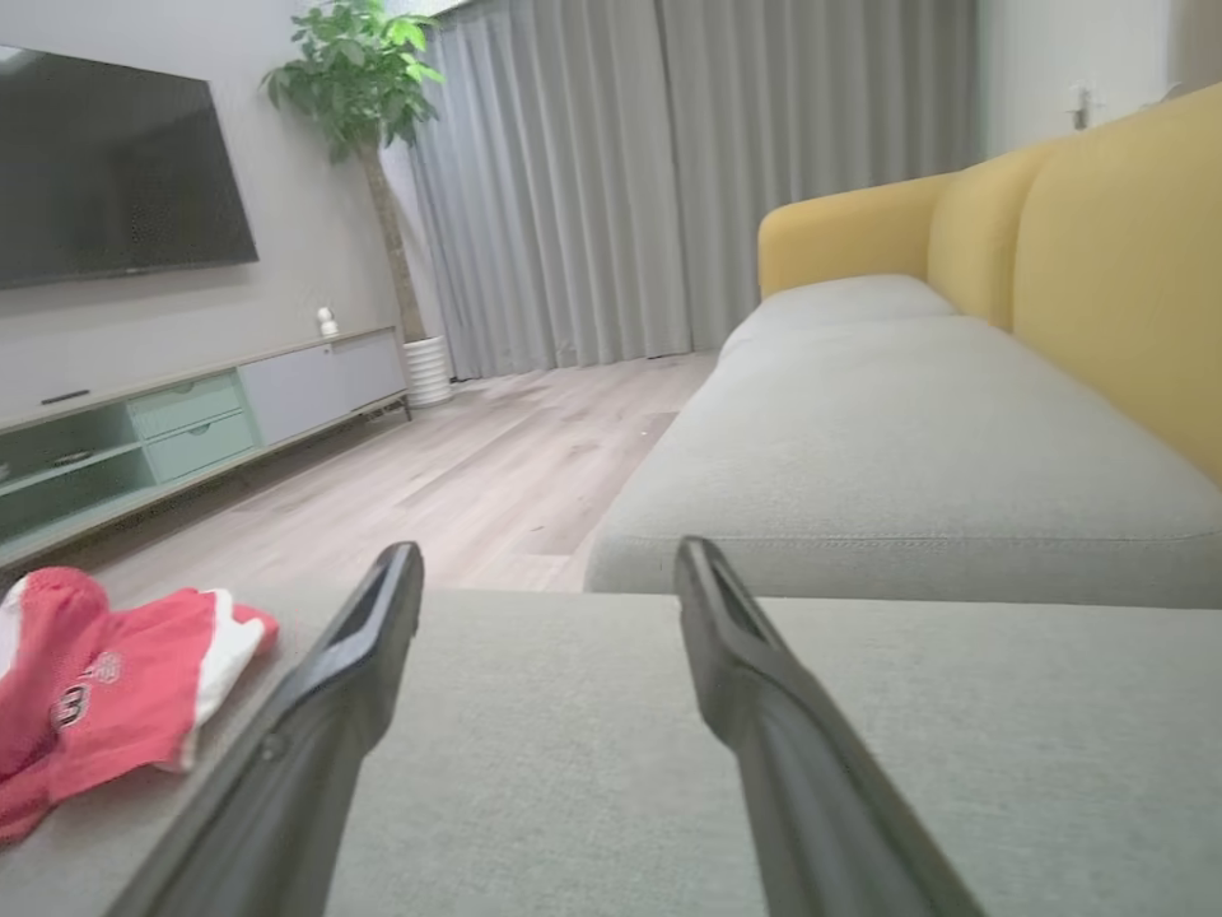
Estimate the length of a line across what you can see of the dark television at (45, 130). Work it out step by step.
Actual size: about 75.2 cm
Endpoints: (37, 51), (62, 278)
Size in pixels = sqrt((62 - 37)^2 + (278 - 51)^2) = 228 px
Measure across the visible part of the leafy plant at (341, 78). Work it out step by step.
Actual size: about 78.5 cm
Endpoints: (268, 93), (424, 63)
Size in pixels = sqrt((424 - 268)^2 + (93 - 63)^2) = 159 px
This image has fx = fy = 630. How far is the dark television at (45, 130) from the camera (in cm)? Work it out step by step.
Distance from the camera = focal length * actual size / size in pixels = 630 * 75.2 / 228 = 207.8 cm
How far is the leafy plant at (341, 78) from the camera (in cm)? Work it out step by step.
Distance from the camera = focal length * actual size / size in pixels = 630 * 78.5 / 159 = 311.0 cm
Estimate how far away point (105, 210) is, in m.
2.181
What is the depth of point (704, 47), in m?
3.131
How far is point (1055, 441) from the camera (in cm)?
60.4
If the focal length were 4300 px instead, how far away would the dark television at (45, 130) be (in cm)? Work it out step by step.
Distance from the camera = focal length * actual size / size in pixels = 4300 * 75.2 / 228 = 1418.2 cm
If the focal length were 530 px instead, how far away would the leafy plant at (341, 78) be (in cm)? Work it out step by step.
Distance from the camera = focal length * actual size / size in pixels = 530 * 78.5 / 159 = 261.7 cm
